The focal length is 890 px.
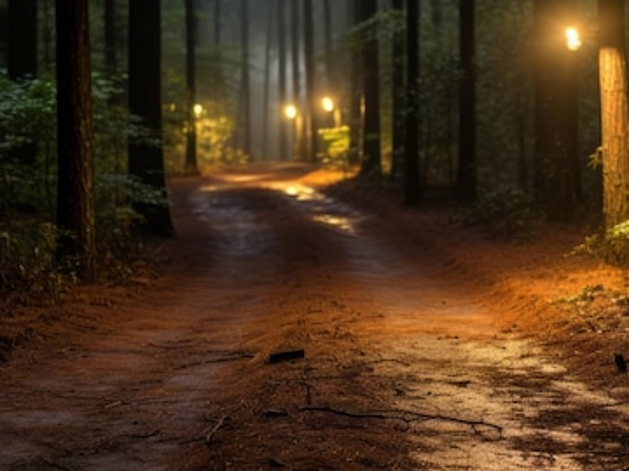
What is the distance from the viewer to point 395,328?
960 cm

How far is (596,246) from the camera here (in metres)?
12.7

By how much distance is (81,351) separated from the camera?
8.83m

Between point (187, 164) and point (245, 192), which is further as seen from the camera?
point (187, 164)

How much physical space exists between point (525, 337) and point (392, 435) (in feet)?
13.0

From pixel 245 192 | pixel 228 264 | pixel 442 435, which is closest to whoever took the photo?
pixel 442 435

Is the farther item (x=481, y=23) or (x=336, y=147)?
(x=336, y=147)

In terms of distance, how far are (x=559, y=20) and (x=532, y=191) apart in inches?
215

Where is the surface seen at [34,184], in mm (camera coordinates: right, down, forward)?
(-4346, -805, 14232)

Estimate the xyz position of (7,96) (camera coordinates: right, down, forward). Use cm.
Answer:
(-441, -201, 1324)

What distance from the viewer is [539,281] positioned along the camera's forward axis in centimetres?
1171

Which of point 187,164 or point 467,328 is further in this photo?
point 187,164

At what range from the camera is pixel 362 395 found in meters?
6.55

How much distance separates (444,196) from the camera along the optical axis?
24405 millimetres

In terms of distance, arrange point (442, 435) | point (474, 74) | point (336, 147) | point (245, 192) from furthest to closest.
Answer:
point (336, 147) → point (245, 192) → point (474, 74) → point (442, 435)

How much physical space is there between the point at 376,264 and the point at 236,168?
31390mm

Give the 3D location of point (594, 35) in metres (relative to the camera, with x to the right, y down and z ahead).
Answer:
(5.21, -3.72, 16.05)

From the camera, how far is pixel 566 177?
659 inches

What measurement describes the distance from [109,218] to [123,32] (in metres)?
22.5

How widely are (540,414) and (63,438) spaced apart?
318 cm

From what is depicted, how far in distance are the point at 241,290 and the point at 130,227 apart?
4.08 meters

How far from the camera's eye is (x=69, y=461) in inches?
201

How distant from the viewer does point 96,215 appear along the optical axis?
14.8m
